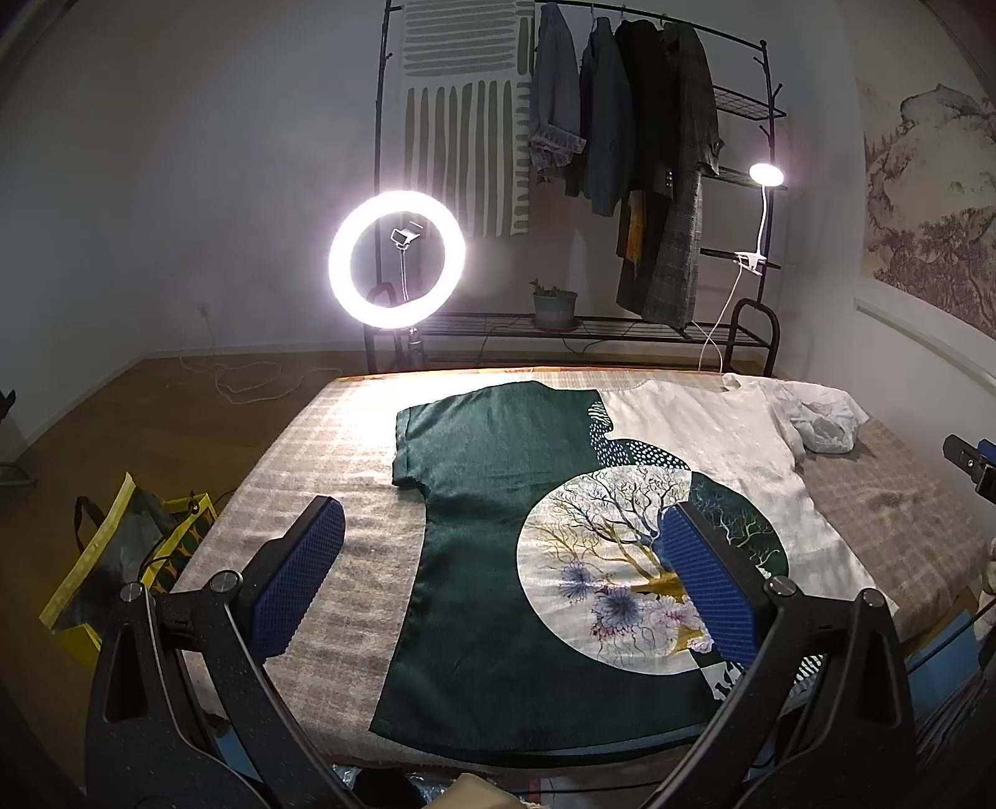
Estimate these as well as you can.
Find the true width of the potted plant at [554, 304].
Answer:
13.3 cm.
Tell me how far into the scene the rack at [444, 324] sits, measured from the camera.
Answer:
131.6 cm.
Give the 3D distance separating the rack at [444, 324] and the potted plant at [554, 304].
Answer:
39.1 cm.
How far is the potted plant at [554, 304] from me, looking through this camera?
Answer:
119.8 cm.
